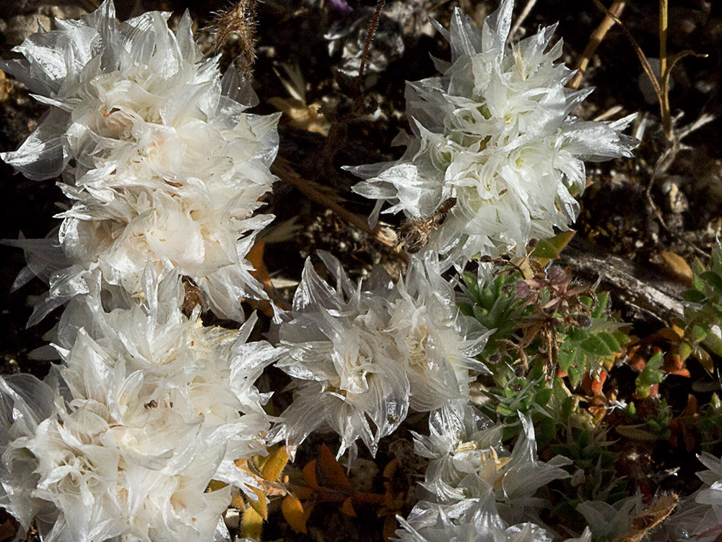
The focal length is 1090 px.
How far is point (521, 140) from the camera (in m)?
0.10
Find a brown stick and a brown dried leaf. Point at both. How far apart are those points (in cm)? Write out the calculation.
Brown stick: pixel (331, 204), depth: about 12.0 cm
Brown dried leaf: pixel (333, 470), depth: about 11.3 cm
Gap in the image plane: about 2.8 cm
Depth gap = 12.0 - 11.3 = 0.7 cm
Straight-line distance = sqrt(gap in the image plane^2 + depth gap^2) = sqrt(2.8^2 + 0.7^2) = 2.9 cm
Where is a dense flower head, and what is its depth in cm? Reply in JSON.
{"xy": [373, 352], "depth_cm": 10.3}
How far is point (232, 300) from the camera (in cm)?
10.5
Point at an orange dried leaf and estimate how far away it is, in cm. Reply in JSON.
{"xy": [259, 264], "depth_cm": 11.5}
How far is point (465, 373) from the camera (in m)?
0.10
